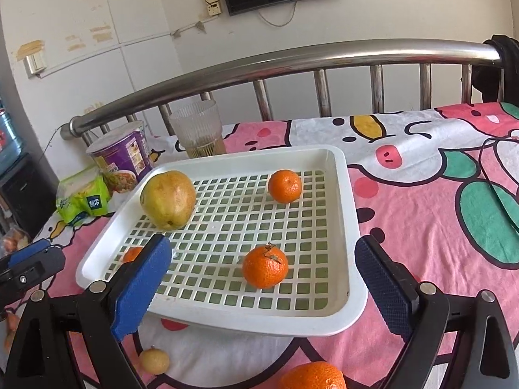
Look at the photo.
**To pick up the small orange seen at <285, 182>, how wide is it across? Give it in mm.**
Approx. 38 mm.

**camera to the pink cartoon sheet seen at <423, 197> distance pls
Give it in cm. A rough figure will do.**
Approx. 25 cm.

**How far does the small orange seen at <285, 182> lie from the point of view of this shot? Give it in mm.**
Approx. 268 mm.

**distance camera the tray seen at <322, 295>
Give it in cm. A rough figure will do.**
Approx. 18 cm.

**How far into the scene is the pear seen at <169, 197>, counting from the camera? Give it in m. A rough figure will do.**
Approx. 0.26 m.

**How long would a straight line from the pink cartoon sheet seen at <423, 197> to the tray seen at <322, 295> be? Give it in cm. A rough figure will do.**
Approx. 18 cm.

